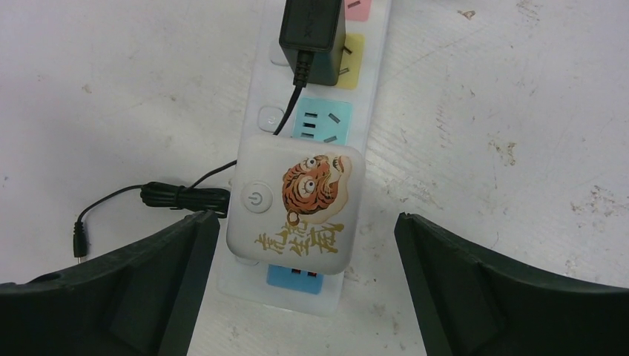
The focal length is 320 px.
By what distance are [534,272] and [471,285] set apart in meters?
0.01

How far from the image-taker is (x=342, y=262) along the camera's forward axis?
0.14 metres

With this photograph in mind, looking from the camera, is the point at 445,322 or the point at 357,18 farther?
the point at 357,18

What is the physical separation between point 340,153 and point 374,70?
8.5 centimetres

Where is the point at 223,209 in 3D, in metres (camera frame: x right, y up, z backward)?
(-0.061, -0.022, -0.224)

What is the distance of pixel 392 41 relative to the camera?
22.0 cm

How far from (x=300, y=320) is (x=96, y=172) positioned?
0.626ft

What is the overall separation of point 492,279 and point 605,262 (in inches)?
7.96

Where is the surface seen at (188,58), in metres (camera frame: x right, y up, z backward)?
(-0.092, 0.088, -0.237)

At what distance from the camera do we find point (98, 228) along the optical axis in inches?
9.63

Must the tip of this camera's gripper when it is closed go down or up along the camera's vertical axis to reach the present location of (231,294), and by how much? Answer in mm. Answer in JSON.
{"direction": "down", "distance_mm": 63}

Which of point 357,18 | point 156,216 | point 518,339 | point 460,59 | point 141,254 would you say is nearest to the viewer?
point 518,339

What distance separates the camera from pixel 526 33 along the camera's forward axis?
210 mm

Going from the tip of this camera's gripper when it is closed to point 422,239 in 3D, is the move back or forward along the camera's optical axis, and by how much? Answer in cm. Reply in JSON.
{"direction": "back", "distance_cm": 3.4}

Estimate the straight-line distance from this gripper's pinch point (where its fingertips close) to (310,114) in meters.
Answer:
0.07

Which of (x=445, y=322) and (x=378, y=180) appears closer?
(x=445, y=322)

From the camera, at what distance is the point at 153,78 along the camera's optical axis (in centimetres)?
24.0

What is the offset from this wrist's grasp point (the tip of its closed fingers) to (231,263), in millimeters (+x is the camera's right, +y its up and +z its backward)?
(-54, -42, -77)

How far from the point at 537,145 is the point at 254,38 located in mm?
207

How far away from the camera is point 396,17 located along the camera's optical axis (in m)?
0.22

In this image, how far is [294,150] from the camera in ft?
0.45

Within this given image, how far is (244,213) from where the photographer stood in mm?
141

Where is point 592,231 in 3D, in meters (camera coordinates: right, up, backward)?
(0.182, -0.035, -0.206)

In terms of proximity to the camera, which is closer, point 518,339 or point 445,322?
point 518,339

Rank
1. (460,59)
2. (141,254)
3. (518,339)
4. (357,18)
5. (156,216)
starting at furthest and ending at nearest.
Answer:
(156,216)
(460,59)
(357,18)
(141,254)
(518,339)

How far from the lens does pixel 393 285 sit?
0.22m
